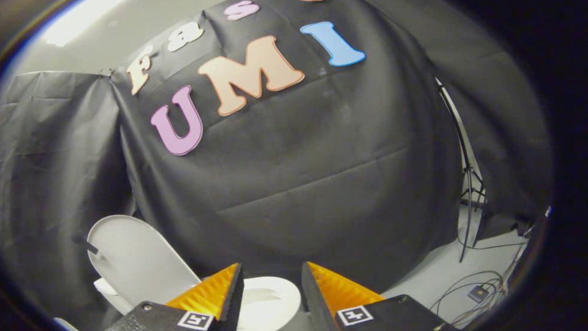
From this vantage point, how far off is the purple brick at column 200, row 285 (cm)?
This photo doesn't show any purple brick.

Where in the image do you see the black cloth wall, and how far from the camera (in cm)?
column 305, row 175, 63.4 cm

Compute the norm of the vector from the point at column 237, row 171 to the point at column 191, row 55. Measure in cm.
About 70.3 cm, straight-line.

